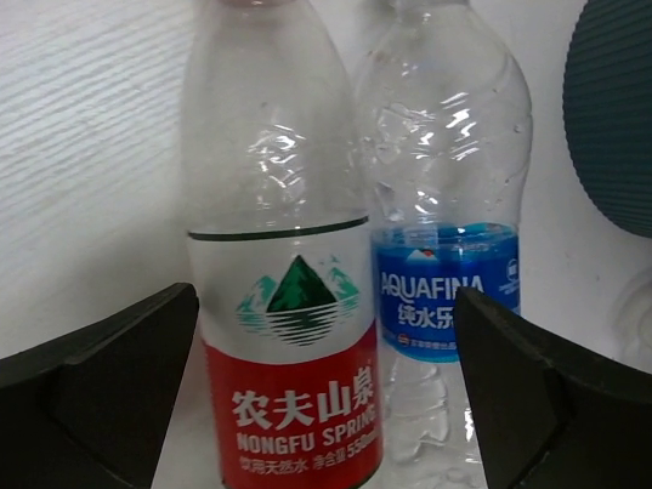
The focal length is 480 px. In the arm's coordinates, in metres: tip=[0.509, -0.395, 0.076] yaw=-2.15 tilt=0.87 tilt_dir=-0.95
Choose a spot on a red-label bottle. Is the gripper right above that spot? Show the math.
Red-label bottle: pixel (288, 311)
Going straight down, the gripper lands at: (322, 295)
Gap right in the image: about -0.010 m
Gap up in the image: about -0.004 m
Image right, in the arm's axes = (cos(yaw), sin(yaw)) = (cos(-2.15), sin(-2.15)) = (-0.547, -0.837)
Image up, in the arm's axes = (-sin(yaw), cos(yaw)) = (0.837, -0.547)
Move = gap right * image right + gap up * image up = -0.010 * (-0.547, -0.837) + (-0.004) * (0.837, -0.547) = (0.002, 0.011) m
Goal = tip + move = (0.509, -0.395) + (0.002, 0.011) = (0.511, -0.384) m
Length of the move = sqrt(0.002^2 + 0.011^2) = 0.011 m
Lined up (within 0.02 m)? 0.011 < 0.02, so yes
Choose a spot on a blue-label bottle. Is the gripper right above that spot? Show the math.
Blue-label bottle: pixel (446, 250)
Going straight down, the gripper lands at: (322, 295)
Gap right in the image: about 0.051 m
Gap up in the image: about 0.011 m
Image right, in the arm's axes = (cos(yaw), sin(yaw)) = (cos(-2.15), sin(-2.15)) = (-0.547, -0.837)
Image up, in the arm's axes = (-sin(yaw), cos(yaw)) = (0.837, -0.547)
Move = gap right * image right + gap up * image up = 0.051 * (-0.547, -0.837) + 0.011 * (0.837, -0.547) = (-0.019, -0.049) m
Goal = tip + move = (0.509, -0.395) + (-0.019, -0.049) = (0.490, -0.444) m
Length of the move = sqrt((-0.019)^2 + (-0.049)^2) = 0.053 m
Lined up (within 0.02 m)? 0.053 >= 0.02, so no
